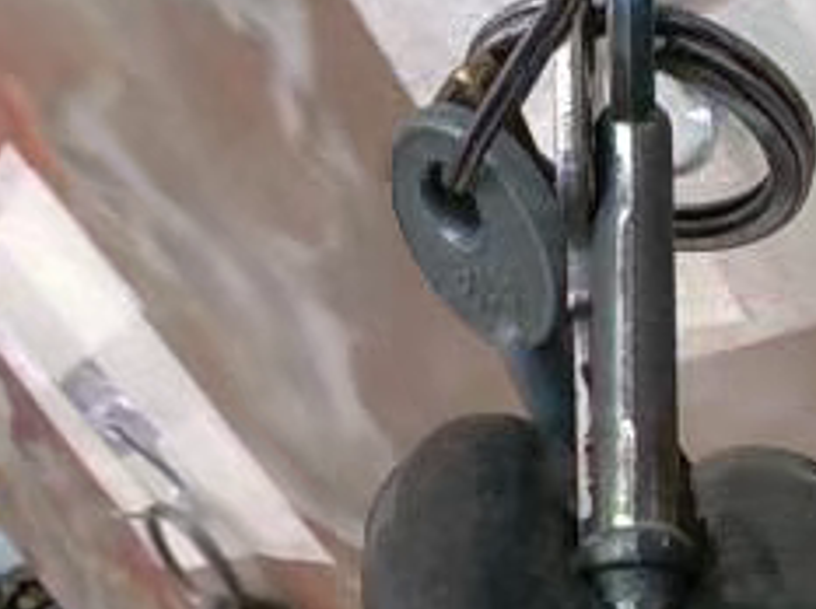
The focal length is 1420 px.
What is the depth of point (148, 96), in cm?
24.8
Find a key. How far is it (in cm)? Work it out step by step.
Location: (492, 250)
Edges: (428, 110), (544, 342)
Span in the image = sqrt((544 - 428)^2 + (342 - 110)^2) = 259 px
Real span: about 2.0 cm
Depth = focal length * real span / span in the image = 1420 * 2.0 / 259 = 11.0 cm
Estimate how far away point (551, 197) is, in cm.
10.1
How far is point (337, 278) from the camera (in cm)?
24.3
